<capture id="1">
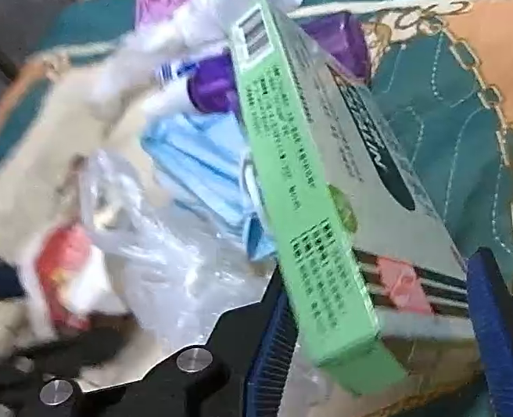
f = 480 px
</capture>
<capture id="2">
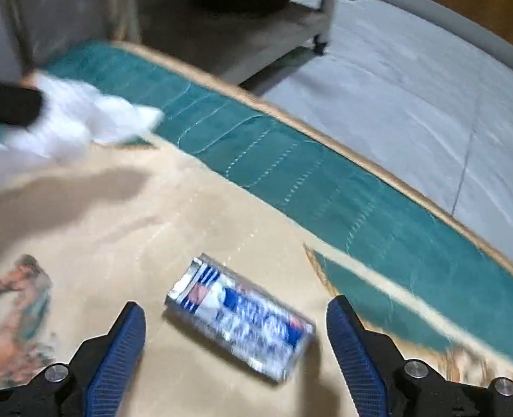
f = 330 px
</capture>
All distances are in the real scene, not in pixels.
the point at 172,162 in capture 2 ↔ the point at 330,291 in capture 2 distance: 11.0 cm
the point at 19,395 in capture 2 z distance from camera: 5.8 cm
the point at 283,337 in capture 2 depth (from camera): 12.4 cm
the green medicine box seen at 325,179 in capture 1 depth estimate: 11.0 cm
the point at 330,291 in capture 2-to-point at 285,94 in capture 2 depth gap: 48.9 cm
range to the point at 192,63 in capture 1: 26.0 cm
